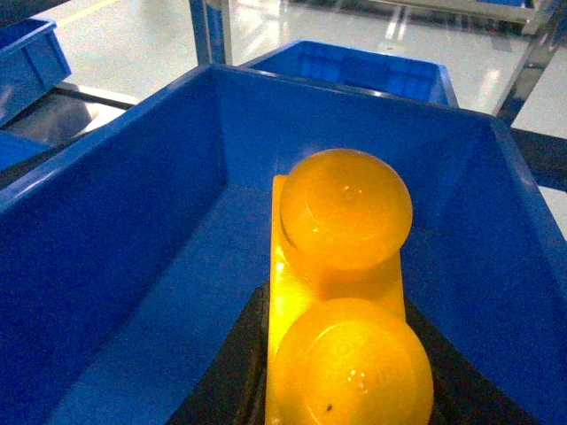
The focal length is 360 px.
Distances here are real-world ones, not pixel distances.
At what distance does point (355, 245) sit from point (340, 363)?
0.021m

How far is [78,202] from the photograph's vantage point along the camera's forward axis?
0.864 ft

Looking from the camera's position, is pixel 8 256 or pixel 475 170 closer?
pixel 8 256

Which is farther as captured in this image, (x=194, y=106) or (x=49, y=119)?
(x=49, y=119)

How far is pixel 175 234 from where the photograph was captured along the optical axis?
0.412 metres

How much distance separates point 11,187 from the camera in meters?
0.225

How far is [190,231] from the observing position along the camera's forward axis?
442 millimetres

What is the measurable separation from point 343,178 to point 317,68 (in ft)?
2.765

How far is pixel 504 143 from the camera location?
34.0 centimetres

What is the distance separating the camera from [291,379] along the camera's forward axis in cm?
6.3

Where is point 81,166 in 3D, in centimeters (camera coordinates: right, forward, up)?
(-15.6, 26.2, 4.0)

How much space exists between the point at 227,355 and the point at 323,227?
0.030 m

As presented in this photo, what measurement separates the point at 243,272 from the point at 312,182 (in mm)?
348

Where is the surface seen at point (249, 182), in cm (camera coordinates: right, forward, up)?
(-6.2, 51.6, 5.5)

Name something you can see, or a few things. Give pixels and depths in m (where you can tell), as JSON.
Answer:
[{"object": "orange-yellow block", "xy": [341, 293], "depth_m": 0.071}, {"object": "blue crate", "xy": [134, 266]}]

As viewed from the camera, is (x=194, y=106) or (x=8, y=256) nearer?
(x=8, y=256)

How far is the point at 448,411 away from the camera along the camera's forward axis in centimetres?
6.5

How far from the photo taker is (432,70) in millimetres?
755
